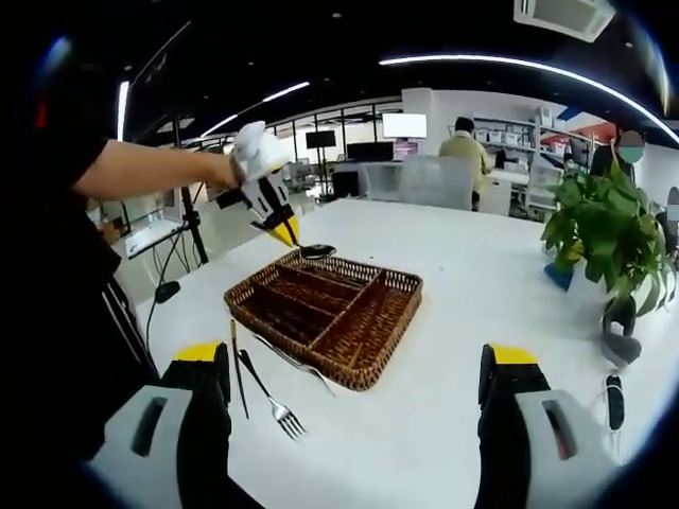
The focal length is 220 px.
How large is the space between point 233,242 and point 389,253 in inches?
125.27

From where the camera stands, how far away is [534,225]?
795 mm

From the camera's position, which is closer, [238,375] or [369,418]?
[369,418]

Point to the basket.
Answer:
(366, 366)

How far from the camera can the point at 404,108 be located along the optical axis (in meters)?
4.391

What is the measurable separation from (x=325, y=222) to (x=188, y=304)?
642 mm

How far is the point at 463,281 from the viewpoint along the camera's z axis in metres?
0.504

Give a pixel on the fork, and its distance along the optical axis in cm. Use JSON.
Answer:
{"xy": [277, 407], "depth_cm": 24.1}

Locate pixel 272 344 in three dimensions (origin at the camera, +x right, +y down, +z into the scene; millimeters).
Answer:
(-143, 174, 354)

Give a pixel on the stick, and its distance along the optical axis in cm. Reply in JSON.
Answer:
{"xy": [237, 367], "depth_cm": 30.4}

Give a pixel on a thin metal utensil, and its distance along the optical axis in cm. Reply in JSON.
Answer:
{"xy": [292, 363], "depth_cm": 32.1}

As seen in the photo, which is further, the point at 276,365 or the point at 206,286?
the point at 206,286

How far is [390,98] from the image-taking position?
4.772 meters

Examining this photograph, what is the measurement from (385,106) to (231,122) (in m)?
4.436

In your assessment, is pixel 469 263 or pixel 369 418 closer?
pixel 369 418

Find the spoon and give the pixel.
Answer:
(315,251)

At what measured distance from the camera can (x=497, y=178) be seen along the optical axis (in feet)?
7.337

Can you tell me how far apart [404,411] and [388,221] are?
76.4 cm

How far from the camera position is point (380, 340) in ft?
1.161

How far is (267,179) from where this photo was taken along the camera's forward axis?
1.077 ft

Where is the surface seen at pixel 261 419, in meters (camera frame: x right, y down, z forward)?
(-0.124, 0.236, 0.219)

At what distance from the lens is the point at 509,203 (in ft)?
7.497
